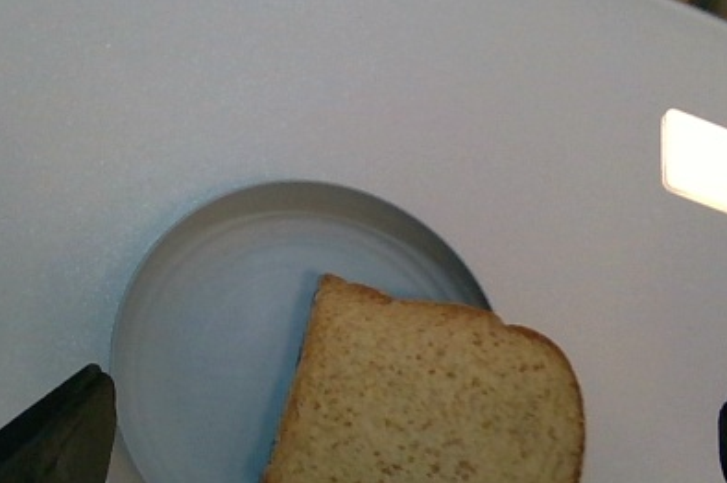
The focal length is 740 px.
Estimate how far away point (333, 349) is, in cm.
35.8
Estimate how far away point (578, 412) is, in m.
0.346
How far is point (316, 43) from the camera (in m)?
0.496
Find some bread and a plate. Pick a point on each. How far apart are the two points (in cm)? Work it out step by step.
Bread: pixel (434, 415), depth ≈ 34.2 cm
Plate: pixel (213, 314), depth ≈ 37.1 cm
Gap in the image plane ≈ 11.7 cm
Depth gap = 37.1 - 34.2 = 2.9 cm
Total distance = √(gap in the image plane² + depth gap²) = √(11.7² + 2.9²) = 12.1 cm
